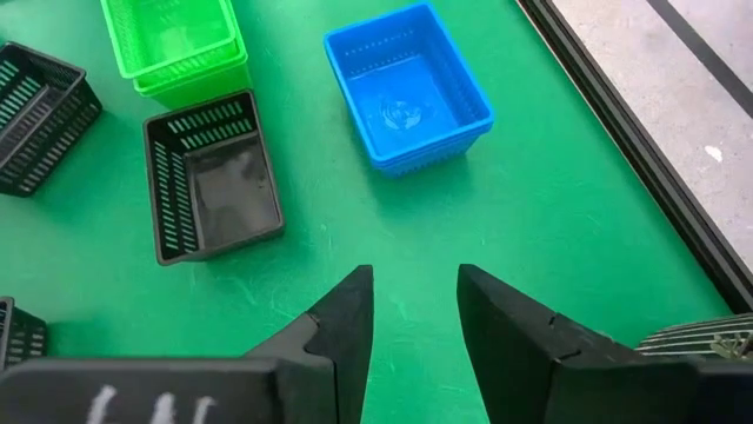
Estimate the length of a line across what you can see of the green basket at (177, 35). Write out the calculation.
Physical size ≈ 12.2 cm
Edge pixels: (113, 42), (238, 42)
Size in the image = 238 − 113 = 125 px
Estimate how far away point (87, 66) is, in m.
0.472
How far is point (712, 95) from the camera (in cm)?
136.2
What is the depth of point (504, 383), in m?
0.076
